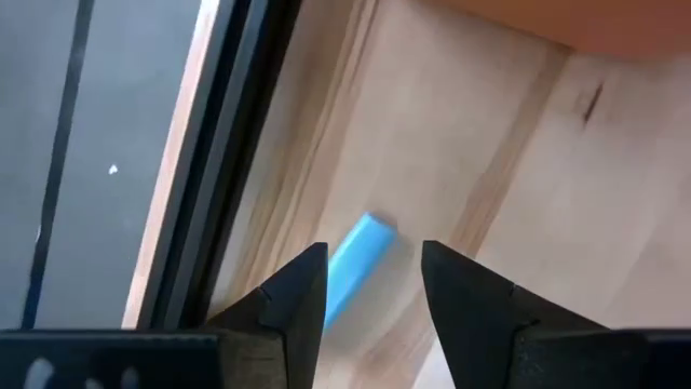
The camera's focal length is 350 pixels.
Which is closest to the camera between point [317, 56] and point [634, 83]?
point [634, 83]
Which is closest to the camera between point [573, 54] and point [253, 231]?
point [573, 54]
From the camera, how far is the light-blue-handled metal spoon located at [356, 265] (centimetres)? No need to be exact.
13 centimeters
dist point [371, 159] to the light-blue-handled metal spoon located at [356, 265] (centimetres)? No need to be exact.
4 centimeters
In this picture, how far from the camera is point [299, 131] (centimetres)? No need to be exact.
13 centimeters
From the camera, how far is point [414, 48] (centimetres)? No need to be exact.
12 centimeters
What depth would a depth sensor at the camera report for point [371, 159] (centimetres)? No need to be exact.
12 centimeters
